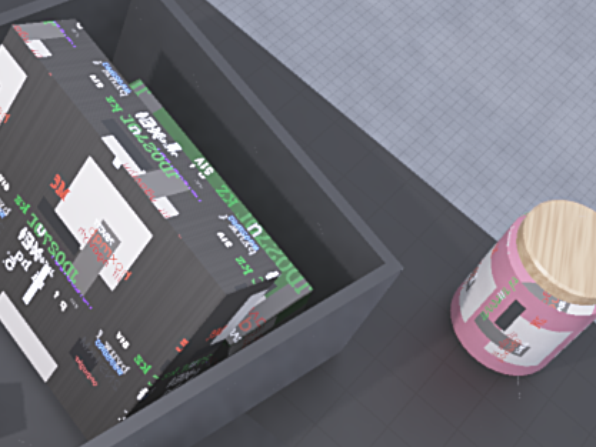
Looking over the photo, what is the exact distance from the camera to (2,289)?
804 millimetres

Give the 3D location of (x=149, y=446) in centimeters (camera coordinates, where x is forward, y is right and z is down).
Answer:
(74.3, -9.1, 13.7)

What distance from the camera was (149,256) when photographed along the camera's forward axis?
0.72 m

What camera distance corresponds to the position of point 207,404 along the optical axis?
759 millimetres

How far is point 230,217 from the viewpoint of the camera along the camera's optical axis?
0.74 metres

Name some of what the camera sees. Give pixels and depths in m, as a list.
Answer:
- jar (539,287): 0.870 m
- box (90,229): 0.743 m

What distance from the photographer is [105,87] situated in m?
0.76

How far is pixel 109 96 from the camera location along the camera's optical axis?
0.76 meters

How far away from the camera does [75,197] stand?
2.446ft

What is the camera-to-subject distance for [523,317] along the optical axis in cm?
88.9
